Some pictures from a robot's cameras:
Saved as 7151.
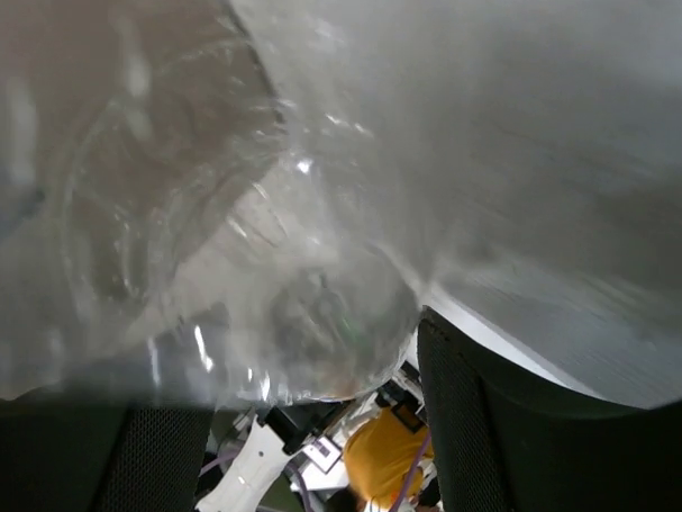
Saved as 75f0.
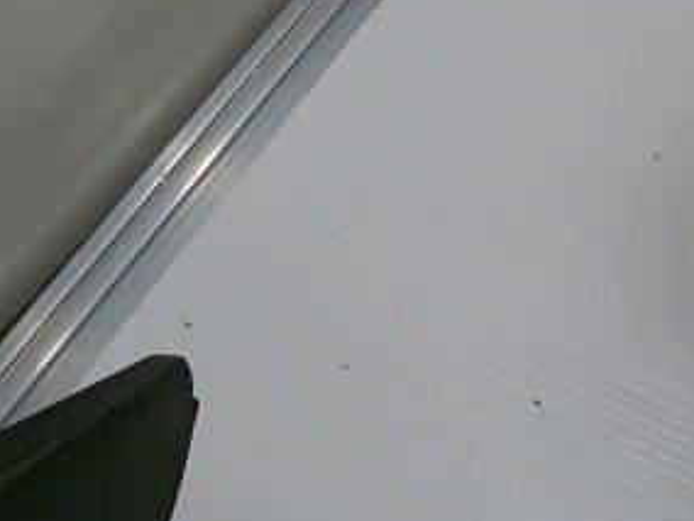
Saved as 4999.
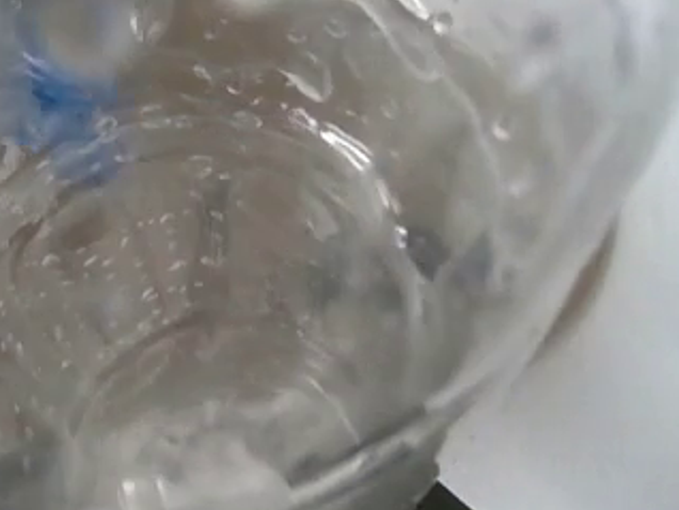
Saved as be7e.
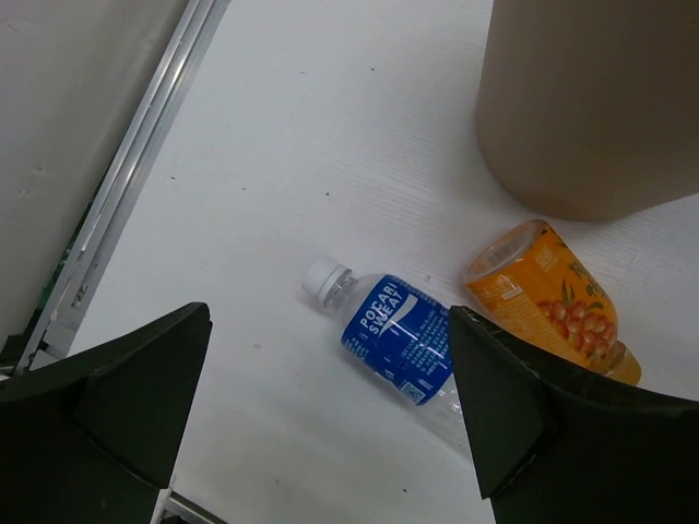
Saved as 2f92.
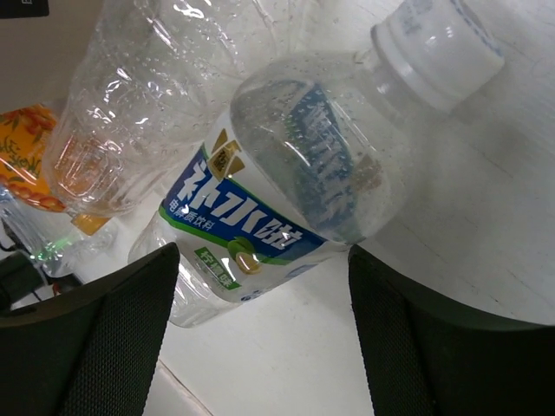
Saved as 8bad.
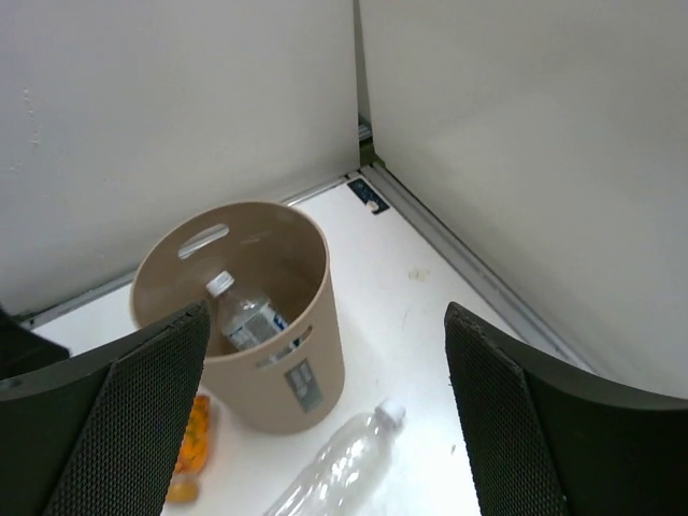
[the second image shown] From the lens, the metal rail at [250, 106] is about 45 centimeters away.
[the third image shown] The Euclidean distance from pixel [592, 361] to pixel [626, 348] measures 2 centimeters.
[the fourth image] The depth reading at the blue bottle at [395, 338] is 26 centimeters.
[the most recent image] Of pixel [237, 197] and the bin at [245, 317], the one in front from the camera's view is the bin at [245, 317].
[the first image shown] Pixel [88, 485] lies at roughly 7 centimeters from the camera.
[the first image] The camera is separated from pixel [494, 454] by 7 centimeters.
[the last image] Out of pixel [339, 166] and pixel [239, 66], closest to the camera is pixel [239, 66].
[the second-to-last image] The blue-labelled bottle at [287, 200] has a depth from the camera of 11 centimeters.
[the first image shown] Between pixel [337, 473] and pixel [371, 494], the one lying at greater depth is pixel [337, 473].
